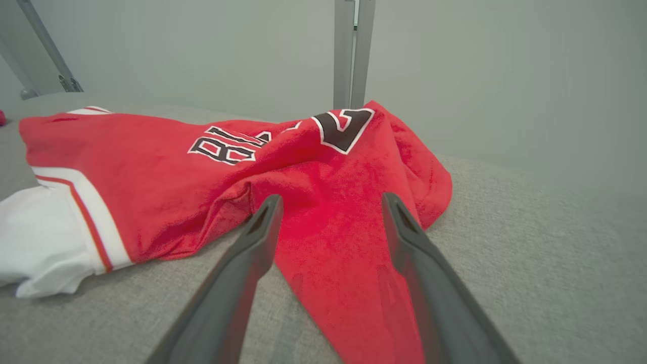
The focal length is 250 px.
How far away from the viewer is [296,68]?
0.566 metres

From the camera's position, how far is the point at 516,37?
403 mm

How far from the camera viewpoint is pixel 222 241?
170 millimetres

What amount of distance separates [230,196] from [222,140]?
72 millimetres

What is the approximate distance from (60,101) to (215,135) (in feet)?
1.290

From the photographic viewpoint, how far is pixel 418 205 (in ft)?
0.579

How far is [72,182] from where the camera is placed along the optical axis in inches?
6.44

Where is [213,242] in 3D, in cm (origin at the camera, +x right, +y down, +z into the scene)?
(-7.5, 4.3, 16.9)

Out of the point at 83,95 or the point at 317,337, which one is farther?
the point at 83,95

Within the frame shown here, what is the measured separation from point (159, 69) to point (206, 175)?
0.728 metres

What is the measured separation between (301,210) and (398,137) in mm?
106

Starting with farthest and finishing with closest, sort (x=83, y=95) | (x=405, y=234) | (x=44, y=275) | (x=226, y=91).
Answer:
(x=226, y=91) > (x=83, y=95) > (x=44, y=275) > (x=405, y=234)

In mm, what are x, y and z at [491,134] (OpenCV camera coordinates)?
(348, -94, 510)

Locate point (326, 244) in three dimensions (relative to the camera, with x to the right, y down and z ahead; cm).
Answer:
(0.3, 4.3, 16.8)

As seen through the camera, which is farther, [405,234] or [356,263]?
[356,263]

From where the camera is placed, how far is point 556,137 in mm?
468

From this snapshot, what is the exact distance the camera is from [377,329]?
0.129 meters

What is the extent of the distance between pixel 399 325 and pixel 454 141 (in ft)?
1.681

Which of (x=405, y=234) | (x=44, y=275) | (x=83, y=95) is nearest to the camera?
(x=405, y=234)

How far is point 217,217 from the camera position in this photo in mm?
161

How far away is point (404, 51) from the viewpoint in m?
0.479

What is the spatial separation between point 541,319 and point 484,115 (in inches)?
18.10

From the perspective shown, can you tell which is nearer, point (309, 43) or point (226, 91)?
point (309, 43)
